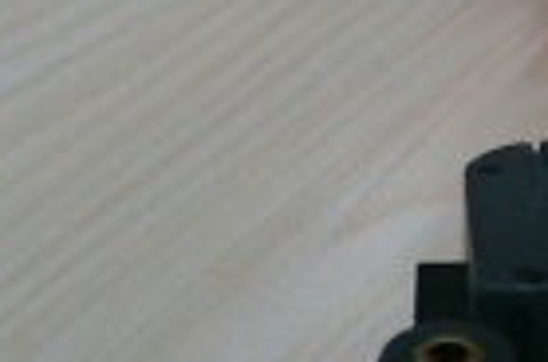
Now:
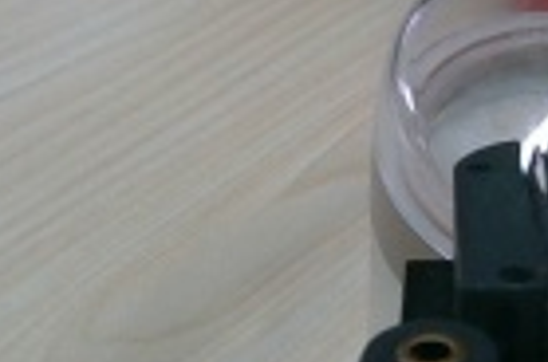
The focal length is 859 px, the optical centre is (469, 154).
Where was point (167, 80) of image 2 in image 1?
[191, 76]
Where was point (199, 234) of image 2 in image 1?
[242, 286]
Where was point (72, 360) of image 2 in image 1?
out of view
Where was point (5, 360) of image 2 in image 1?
out of view
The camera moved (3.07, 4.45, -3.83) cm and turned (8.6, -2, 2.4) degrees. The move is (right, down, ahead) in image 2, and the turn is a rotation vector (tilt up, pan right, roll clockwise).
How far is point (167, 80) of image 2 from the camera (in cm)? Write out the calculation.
Match in image 1: (191, 76)
Lens distortion: small
With the camera's turn undone = (191, 76) rotated by (-8.6, 2, -2.4) degrees = (224, 216)
Shift in y = 216 - 80 = 136 px
Pixels from centre = 216 - 154 = 62 px
Depth = (focal length * move down - pixels from centre * move ahead) / shift = (859 * 4.45 - 62 * (-3.83)) / 136 = (3822.55 - (-237.46)) / 136 = 4060.01 / 136 = 29.9 cm
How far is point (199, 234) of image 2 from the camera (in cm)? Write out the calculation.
Match in image 1: (242, 286)
Lens distortion: small
With the camera's turn undone = (242, 286) rotated by (-8.6, 2, -2.4) degrees = (275, 430)
Shift in y = 430 - 234 = 196 px
Pixels from centre = 430 - 154 = 276 px
Depth = (focal length * move down - pixels from centre * move ahead) / shift = (859 * 4.45 - 276 * (-3.83)) / 196 = (3822.55 - (-1057.08)) / 196 = 4879.63 / 196 = 24.9 cm
